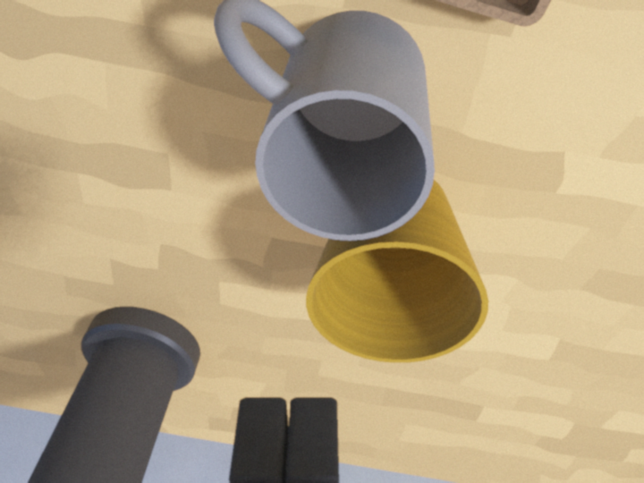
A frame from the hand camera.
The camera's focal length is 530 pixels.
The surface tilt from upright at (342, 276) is 10 degrees.
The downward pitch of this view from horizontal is 48 degrees.
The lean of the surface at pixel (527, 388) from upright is 90 degrees.
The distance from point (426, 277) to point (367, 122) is 9.6 cm.
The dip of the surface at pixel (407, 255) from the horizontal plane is 80 degrees.
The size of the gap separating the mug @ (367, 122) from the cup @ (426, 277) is 0.6 cm.
